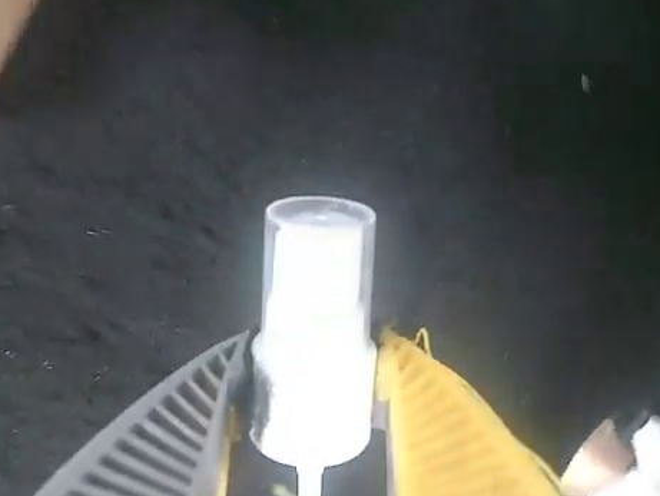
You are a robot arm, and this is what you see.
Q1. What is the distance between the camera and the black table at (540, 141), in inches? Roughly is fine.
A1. 7 inches

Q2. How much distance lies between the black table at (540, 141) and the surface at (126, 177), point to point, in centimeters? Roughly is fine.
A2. 12 centimeters

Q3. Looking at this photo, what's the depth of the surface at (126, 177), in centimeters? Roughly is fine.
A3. 20 centimeters

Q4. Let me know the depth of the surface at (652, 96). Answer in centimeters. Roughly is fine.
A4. 19 centimeters

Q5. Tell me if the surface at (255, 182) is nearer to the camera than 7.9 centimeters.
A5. nope

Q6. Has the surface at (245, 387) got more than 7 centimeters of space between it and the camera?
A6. yep

